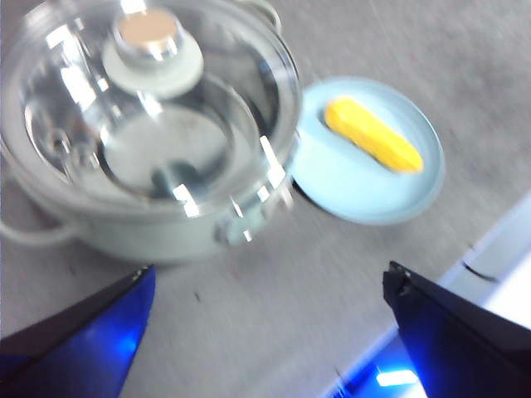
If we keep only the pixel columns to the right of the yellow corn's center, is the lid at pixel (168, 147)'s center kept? no
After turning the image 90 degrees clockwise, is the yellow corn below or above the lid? below
